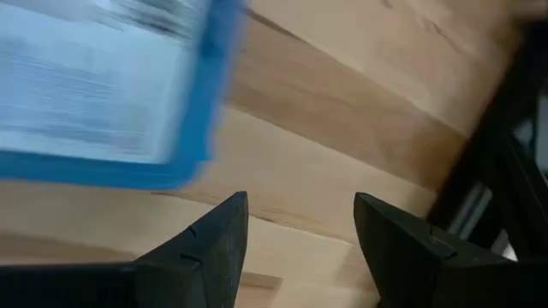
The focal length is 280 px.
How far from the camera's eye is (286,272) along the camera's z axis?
0.178 metres

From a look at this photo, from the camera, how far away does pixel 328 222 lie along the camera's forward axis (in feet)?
0.579

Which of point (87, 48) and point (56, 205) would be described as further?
point (56, 205)

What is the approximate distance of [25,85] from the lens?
7.6 centimetres

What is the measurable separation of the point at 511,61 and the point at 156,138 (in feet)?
0.732

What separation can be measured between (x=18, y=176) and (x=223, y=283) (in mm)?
70

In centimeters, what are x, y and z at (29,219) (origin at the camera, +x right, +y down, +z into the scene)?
(-11.2, 2.9, 12.4)

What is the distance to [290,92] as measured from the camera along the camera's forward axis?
0.144m

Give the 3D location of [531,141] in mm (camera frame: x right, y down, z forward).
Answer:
(153, -8, 167)

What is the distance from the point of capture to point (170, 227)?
0.145 metres

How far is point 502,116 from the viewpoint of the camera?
181 mm

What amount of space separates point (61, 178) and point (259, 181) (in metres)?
0.089

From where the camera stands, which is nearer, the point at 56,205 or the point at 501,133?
the point at 56,205

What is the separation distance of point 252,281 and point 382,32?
163mm

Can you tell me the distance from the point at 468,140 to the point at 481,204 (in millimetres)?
44

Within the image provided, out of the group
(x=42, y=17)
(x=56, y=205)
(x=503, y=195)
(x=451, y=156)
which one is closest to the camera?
(x=42, y=17)

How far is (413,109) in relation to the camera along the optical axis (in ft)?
0.561

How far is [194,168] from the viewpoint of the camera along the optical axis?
98 mm

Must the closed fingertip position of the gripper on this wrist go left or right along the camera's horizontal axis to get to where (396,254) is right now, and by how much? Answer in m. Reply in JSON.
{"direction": "right", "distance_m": 0.021}

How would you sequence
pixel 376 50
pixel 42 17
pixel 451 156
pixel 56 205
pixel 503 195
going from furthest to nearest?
pixel 451 156, pixel 503 195, pixel 376 50, pixel 56 205, pixel 42 17

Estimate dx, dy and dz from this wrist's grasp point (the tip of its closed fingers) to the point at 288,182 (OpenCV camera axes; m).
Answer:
(-0.006, -0.003, 0.050)

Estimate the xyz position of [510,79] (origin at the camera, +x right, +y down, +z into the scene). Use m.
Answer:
(0.153, -0.050, 0.182)

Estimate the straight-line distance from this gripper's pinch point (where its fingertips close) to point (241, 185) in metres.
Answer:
0.052

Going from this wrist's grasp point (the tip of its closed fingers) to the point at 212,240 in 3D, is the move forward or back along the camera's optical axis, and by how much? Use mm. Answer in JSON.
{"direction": "back", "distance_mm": 42}

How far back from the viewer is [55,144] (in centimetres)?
8.2

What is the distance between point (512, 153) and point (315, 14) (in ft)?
0.486

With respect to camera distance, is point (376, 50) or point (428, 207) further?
point (428, 207)
